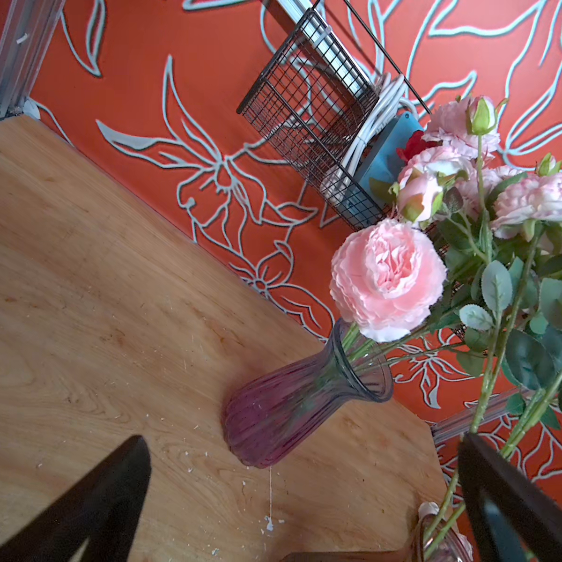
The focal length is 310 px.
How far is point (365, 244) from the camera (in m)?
0.21
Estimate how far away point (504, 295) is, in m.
0.26
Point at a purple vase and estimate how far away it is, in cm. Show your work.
Pixel: (277, 410)
Opposite edges: (227, 443), (376, 352)
Size in the image = sqrt((376 - 227)^2 + (443 - 352)^2) = 175 px
Real size ≈ 22.5 cm
Distance = focal length * real size / size in the image = 310 * 22.5 / 175 = 39.9 cm
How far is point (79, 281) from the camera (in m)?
0.40
